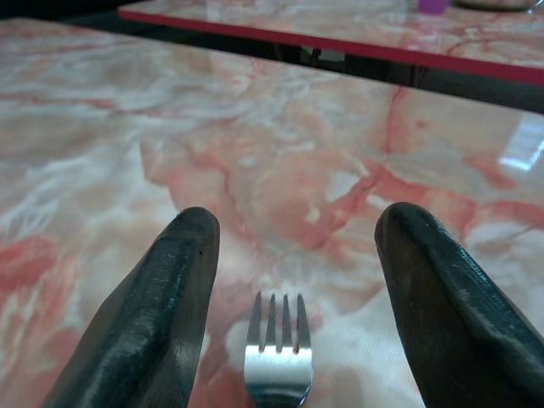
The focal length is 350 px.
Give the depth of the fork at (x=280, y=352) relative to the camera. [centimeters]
13.4
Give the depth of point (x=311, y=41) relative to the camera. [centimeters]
58.2
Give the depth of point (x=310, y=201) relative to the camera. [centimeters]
21.8
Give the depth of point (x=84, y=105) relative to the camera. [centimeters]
33.5
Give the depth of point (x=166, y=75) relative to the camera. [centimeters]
39.9
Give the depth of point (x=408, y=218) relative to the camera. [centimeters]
8.9
